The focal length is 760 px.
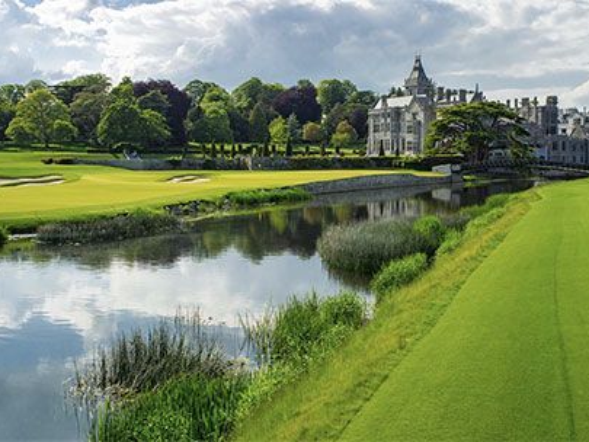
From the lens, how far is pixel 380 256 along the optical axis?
24.7m

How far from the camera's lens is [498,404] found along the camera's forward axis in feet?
25.4

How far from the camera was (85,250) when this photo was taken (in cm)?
3010

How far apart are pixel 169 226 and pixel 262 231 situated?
4625 mm

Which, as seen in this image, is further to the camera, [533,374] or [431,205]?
[431,205]

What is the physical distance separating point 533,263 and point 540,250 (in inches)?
81.1

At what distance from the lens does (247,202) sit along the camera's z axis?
50156mm

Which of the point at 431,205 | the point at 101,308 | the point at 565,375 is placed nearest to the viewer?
the point at 565,375

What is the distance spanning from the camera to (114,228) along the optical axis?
34409mm

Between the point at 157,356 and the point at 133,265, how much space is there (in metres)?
13.0

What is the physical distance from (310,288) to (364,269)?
10.2ft

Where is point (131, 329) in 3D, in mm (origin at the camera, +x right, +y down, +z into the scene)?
(-3654, 2436, 17420)

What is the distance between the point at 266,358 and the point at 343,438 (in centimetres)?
729

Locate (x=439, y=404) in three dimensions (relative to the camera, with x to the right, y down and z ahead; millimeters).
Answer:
(1522, 1927, 7935)

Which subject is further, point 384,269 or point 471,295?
point 384,269

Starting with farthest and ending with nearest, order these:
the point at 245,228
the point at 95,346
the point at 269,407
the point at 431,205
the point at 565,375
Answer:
the point at 431,205, the point at 245,228, the point at 95,346, the point at 269,407, the point at 565,375

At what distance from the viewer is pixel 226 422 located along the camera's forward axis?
10687 mm

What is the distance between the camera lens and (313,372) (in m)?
11.8

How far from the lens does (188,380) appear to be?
12.5 meters

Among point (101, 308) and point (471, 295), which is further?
point (101, 308)

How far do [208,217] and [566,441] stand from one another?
3649 cm

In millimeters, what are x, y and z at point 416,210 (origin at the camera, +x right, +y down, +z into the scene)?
(7582, -677, 47117)

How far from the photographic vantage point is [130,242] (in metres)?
32.6
